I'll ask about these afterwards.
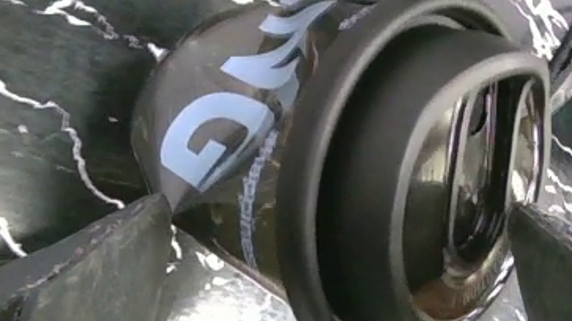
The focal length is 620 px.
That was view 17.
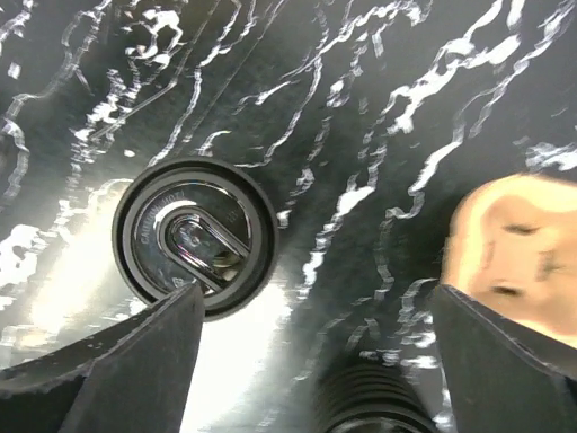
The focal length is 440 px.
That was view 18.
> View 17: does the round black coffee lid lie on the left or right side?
right
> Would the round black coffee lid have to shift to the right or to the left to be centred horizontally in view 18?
right
